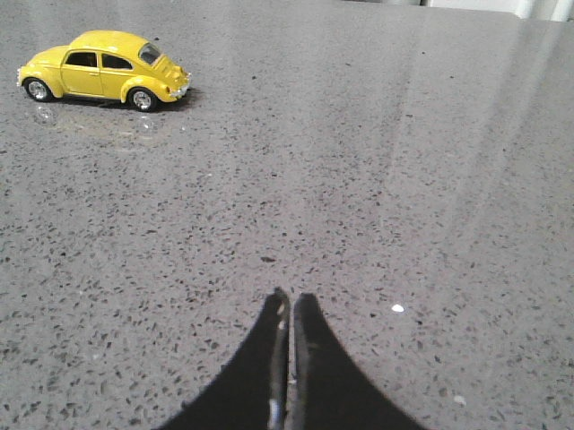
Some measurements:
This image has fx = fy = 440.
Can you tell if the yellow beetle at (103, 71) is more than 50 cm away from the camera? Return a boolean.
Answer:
false
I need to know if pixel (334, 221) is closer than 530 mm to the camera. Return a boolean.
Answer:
true
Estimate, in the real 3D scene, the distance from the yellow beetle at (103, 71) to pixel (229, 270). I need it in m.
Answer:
Close to 0.177 m.
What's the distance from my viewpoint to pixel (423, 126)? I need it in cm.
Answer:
Pixel (423, 126) sits about 30.6 cm away.
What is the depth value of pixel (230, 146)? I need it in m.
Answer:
Close to 0.268 m.
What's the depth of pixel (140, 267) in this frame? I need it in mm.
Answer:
Pixel (140, 267) sits about 184 mm away.
